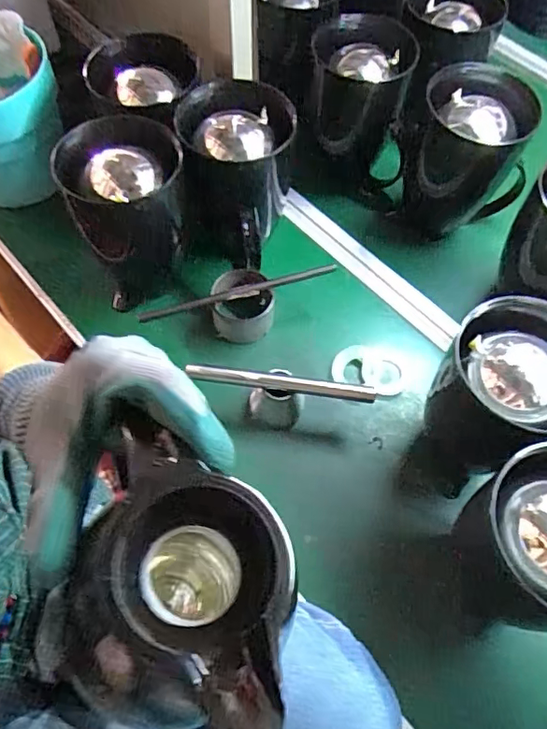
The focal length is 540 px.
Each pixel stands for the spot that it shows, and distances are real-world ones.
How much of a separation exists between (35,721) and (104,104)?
0.62 m

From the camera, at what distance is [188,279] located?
71.9 centimetres

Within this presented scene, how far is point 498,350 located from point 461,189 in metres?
0.32

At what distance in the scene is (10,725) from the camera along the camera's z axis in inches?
17.29

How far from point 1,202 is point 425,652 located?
77.7 cm

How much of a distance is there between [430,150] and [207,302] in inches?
13.68

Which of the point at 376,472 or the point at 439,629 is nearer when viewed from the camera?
the point at 439,629

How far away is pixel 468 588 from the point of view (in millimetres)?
529

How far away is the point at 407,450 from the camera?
1.984 feet

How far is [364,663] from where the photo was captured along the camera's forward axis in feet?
1.39

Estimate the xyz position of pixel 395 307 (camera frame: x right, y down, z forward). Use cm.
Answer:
(16.3, -7.7, 72.3)

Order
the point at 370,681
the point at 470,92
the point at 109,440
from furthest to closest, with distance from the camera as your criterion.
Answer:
the point at 470,92 → the point at 370,681 → the point at 109,440

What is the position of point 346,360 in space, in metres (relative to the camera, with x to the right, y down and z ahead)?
(0.089, -0.005, 0.656)

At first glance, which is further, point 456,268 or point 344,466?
point 456,268

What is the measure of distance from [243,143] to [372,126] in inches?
9.30

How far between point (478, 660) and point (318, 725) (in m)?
0.20

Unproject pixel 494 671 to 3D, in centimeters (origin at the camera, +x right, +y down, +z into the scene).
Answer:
(20.4, 28.4, 49.0)

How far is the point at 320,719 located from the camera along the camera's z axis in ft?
1.28

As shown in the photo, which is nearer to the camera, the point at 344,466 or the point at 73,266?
the point at 344,466

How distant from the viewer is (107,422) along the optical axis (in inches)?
9.96

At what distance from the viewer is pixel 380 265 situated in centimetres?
73.0

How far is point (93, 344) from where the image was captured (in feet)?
0.88

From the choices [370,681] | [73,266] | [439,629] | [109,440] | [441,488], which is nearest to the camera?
[109,440]
